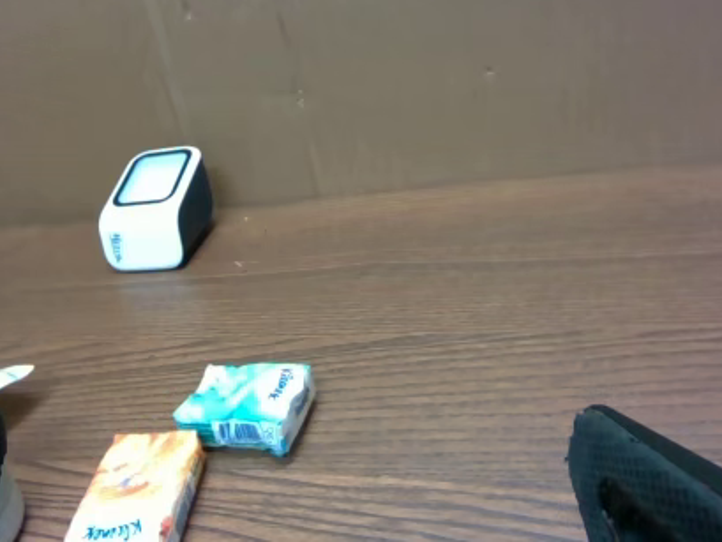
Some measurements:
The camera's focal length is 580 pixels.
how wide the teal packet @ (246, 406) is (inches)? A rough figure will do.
approximately 2 in
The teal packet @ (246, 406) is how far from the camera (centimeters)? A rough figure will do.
approximately 32 cm
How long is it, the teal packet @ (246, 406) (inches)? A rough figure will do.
approximately 3 in
